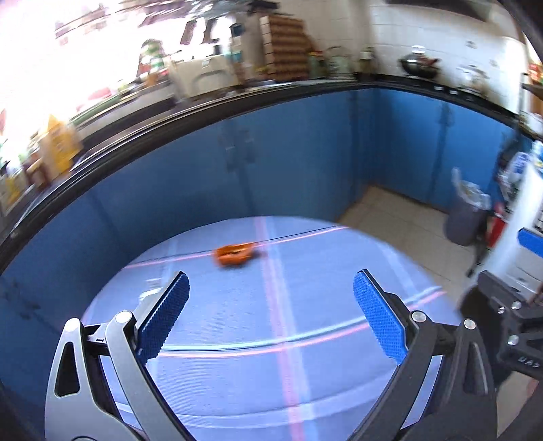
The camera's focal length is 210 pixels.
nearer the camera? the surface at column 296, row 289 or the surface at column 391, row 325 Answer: The surface at column 391, row 325
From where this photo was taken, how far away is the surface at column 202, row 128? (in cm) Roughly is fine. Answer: 45 centimeters
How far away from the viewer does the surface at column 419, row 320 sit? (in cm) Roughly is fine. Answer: 6 centimeters
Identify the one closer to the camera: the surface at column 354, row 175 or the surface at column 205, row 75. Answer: The surface at column 205, row 75
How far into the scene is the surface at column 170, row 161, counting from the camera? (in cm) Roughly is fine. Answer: 42 centimeters
